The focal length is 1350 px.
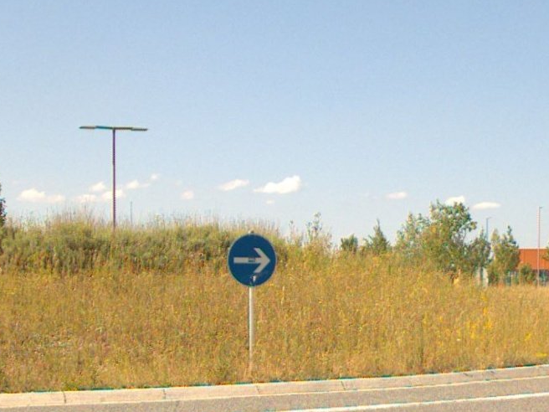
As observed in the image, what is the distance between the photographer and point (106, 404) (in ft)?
44.2

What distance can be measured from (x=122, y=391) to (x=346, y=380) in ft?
8.21

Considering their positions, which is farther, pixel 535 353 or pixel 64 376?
pixel 535 353

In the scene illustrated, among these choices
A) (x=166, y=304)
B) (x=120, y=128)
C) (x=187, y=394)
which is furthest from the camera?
(x=120, y=128)

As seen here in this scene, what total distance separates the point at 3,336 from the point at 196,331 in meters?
2.38

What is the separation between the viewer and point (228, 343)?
598 inches

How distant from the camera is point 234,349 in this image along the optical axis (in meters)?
16.5

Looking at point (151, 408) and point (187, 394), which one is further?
point (187, 394)

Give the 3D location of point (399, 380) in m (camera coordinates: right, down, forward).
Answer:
(1.39, 1.85, 14.93)

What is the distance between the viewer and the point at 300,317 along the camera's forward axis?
18650 millimetres

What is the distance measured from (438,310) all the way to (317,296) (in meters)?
1.87

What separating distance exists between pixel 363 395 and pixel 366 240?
45.3ft

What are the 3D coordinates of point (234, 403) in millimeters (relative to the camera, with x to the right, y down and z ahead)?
(-388, 1847, 13277)

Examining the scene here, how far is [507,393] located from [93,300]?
702cm

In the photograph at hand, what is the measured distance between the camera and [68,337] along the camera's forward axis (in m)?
17.2

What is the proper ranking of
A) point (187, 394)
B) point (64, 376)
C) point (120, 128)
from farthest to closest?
point (120, 128) > point (64, 376) > point (187, 394)

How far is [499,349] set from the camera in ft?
55.4

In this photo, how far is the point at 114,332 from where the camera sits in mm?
17244

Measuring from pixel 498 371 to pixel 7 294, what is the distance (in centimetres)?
688

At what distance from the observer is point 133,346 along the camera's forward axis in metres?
16.9

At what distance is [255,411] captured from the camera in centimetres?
1259

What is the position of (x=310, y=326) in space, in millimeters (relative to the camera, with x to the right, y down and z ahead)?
(490, 1530, 17971)

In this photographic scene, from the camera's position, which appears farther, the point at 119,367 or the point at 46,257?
the point at 46,257
